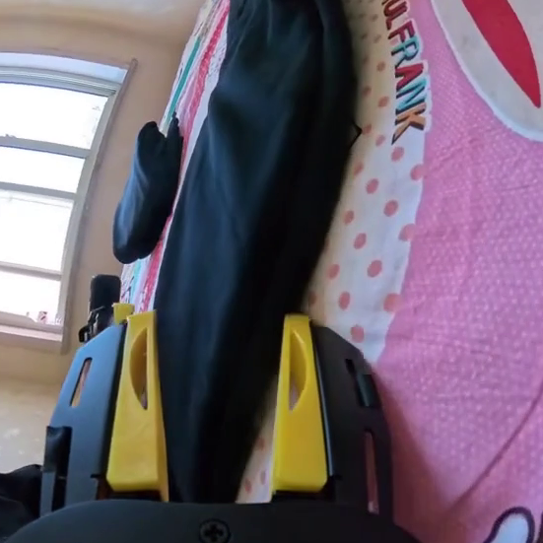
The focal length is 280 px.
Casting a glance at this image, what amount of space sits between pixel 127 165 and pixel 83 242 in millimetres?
605

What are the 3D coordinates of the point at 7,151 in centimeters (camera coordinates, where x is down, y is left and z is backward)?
(-104.6, 189.4, -140.4)

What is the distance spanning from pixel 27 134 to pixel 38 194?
21.12 inches

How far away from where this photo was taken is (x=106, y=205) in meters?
1.628

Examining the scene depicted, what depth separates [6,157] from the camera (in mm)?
1405

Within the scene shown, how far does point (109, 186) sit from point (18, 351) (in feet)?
4.451

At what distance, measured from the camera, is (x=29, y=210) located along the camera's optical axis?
5.055 feet

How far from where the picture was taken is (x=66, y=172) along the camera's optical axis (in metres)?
1.675

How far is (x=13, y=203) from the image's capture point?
1470mm

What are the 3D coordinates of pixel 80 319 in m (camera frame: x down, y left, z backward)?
(0.299, 1.335, -1.624)

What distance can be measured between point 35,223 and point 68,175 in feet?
1.420

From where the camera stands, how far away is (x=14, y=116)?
140.3 centimetres

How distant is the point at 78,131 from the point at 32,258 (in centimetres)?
105.4

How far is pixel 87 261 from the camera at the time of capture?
1.610m

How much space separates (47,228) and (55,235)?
0.277ft

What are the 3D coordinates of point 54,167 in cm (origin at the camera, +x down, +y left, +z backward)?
(-87.4, 155.6, -162.5)

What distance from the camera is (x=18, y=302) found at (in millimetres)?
1500

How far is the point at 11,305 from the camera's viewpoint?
1.469 meters
